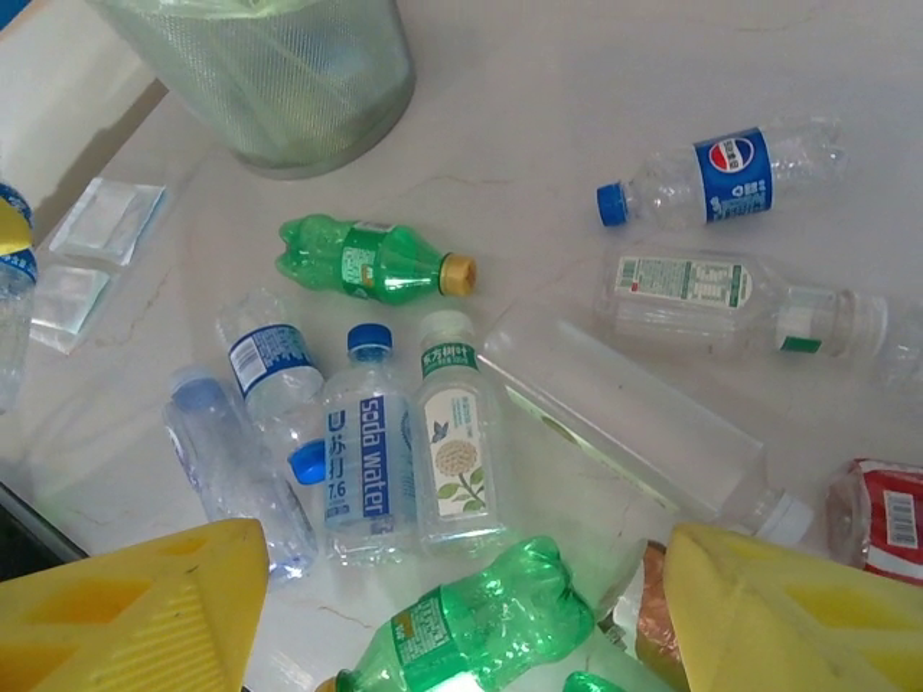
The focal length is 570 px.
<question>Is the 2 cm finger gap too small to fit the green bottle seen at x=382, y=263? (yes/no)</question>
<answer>Yes.</answer>
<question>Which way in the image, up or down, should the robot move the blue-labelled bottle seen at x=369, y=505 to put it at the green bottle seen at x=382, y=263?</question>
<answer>up</answer>
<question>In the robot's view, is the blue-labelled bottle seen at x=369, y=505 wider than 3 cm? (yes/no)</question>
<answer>Yes.</answer>
